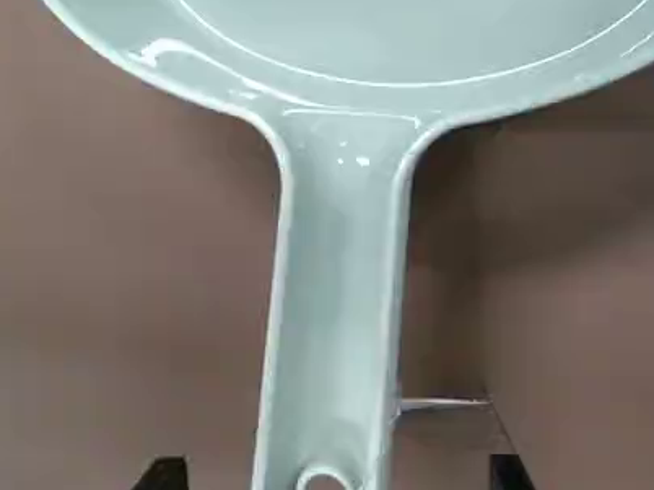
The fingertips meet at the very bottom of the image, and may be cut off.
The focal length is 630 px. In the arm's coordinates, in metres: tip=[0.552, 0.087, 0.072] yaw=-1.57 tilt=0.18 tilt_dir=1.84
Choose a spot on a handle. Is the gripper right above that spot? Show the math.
Handle: pixel (334, 326)
Going straight down, the gripper lands at: (343, 469)
Error right in the image ≈ 0.000 m
Error up in the image ≈ 0.039 m
Image right, in the arm's axes = (cos(yaw), sin(yaw)) = (cos(-1.57), sin(-1.57)) = (0.001, -1.000)
Image up, in the arm's axes = (-sin(yaw), cos(yaw)) = (1.000, 0.001)
Move = error right × image right + error up × image up = 0.000 × (0.001, -1.000) + 0.039 × (1.000, 0.001) = (0.039, 0.000) m
New position = tip + move = (0.552, 0.087) + (0.039, 0.000) = (0.591, 0.087) m
Length of the move = √(0.039² + 0.000²) = 0.039 m
Lined up (within 0.02 m)? 0.039 ≥ 0.02, so no
